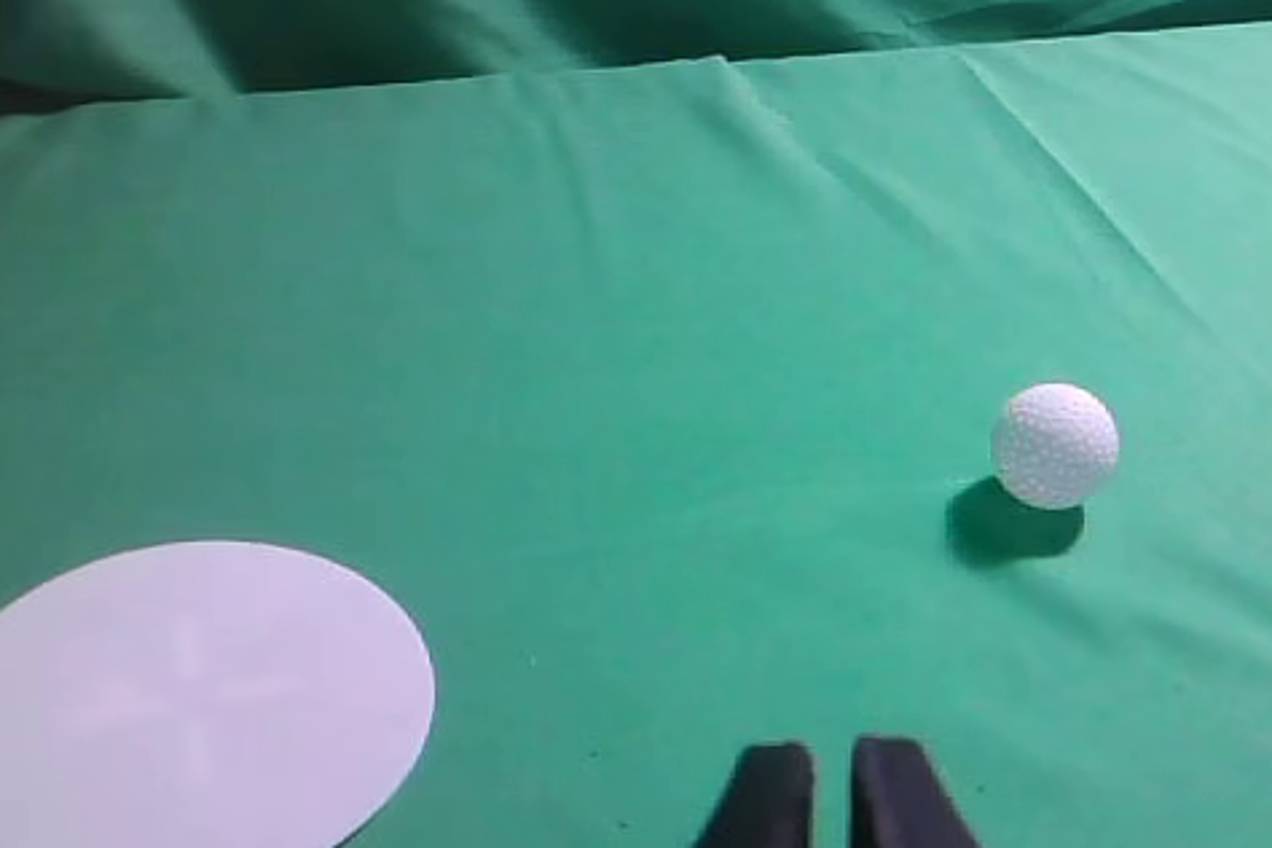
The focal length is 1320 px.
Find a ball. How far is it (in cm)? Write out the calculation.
Location: (1055, 446)
Endpoints: (991, 450), (1120, 450)
Size in the image = 1120 - 991 = 129 px
Physical size ≈ 3.9 cm
Distance = focal length * physical size / size in the image = 1320 * 3.9 / 129 = 39.9 cm
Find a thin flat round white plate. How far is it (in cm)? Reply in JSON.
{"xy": [186, 720], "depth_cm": 33.6}
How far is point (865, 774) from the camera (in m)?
0.11
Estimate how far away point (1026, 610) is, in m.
0.39
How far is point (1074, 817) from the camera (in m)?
0.33
